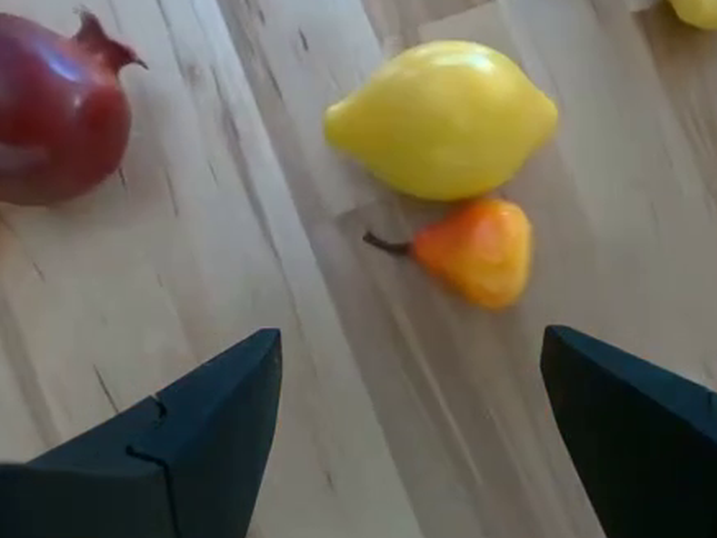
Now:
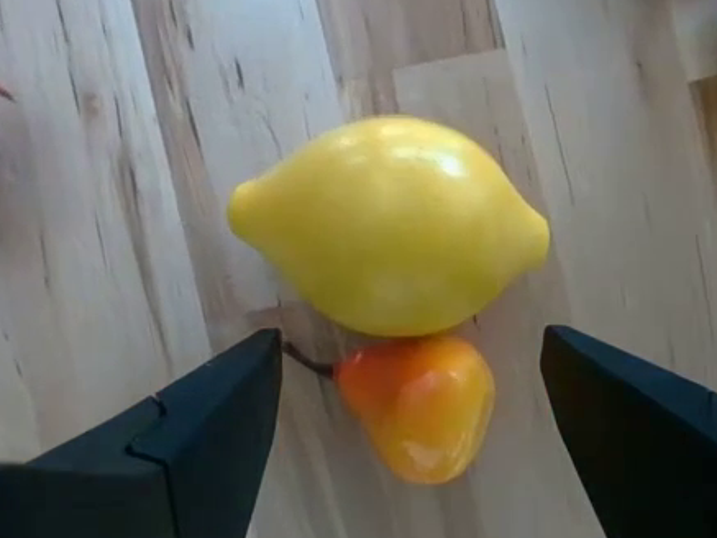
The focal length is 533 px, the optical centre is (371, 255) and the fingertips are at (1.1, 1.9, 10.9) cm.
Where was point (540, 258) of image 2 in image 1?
[553, 129]
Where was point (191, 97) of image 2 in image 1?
[269, 61]
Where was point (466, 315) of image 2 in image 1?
[508, 172]
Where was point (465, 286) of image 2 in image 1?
[505, 153]
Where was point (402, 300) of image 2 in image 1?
[460, 172]
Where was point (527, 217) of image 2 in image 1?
[542, 100]
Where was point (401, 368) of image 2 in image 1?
[463, 222]
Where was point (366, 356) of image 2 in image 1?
[430, 229]
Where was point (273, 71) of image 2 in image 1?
[328, 36]
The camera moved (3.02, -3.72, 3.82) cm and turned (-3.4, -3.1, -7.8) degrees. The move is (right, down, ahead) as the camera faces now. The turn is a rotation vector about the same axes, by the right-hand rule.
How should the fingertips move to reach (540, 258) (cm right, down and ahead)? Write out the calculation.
Same point in image 1: (553, 129)
Lens distortion: small
Without the rotation = (553, 129) rotated by (3.4, 3.1, 7.8) degrees = (607, 121)
Shift in y = 121 - 258 = -137 px
Pixels from centre = 121 - 255 = -134 px
Depth = (focal length × move down - pixels from centre × move ahead) / shift = (533 × (-3.72) - (-134) × 3.82) / (-137) = (-1982.76 - (-511.88)) / (-137) = -1470.88 / (-137) = 10.7 cm
Right of the camera = (x - centre x) × depth / focal length = (540 - 371) × 10.7 / 533 = 3.4 cm
Down from the camera = (y - centre y) × depth / focal length = (258 - 255) × 10.7 / 533 = 0.1 cm
From the fingertips = (right, down, depth) - fingertips = (3.4, 0.1, 10.7) - (1.1, 1.9, 10.9) = (2.3, -1.8, -0.2) cm
Between the fingers? maybe
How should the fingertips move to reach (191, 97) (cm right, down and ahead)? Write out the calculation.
Same point in image 1: (269, 61)
Lens distortion: small
Without the rotation = (269, 61) rotated by (3.4, 3.1, 7.8) degrees = (326, 16)
Shift in x = 326 - 191 = 135 px
Pixels from centre = 326 - 371 = -45 px
Depth = (focal length × move right - pixels from centre × move ahead) / shift = (533 × 3.02 - (-45) × 3.82) / 135 = (1609.66 - (-171.9)) / 135 = 1781.56 / 135 = 13.2 cm
Right of the camera = (x - centre x) × depth / focal length = (191 - 371) × 13.2 / 533 = -4.5 cm
Down from the camera = (y - centre y) × depth / focal length = (97 - 255) × 13.2 / 533 = -3.9 cm
From the fingertips = (right, down, depth) - fingertips = (-4.5, -3.9, 13.2) - (1.1, 1.9, 10.9) = (-5.6, -5.8, 2.3) cm
Between the fingers? no
